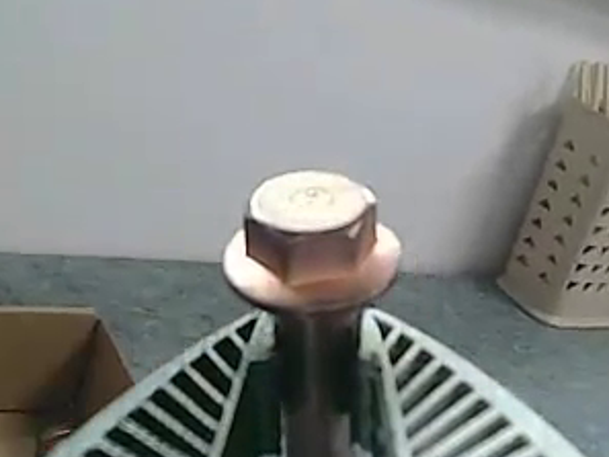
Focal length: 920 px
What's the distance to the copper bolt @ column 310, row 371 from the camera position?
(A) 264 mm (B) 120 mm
(B) 120 mm
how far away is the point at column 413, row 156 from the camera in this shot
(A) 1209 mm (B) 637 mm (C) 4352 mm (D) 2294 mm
(B) 637 mm
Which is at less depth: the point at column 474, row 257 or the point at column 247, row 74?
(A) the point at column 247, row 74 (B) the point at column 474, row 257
(A) the point at column 247, row 74
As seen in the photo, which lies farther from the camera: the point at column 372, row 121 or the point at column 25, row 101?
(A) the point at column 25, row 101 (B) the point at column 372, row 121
(B) the point at column 372, row 121
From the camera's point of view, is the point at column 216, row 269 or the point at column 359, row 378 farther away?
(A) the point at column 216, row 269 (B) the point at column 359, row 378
(A) the point at column 216, row 269
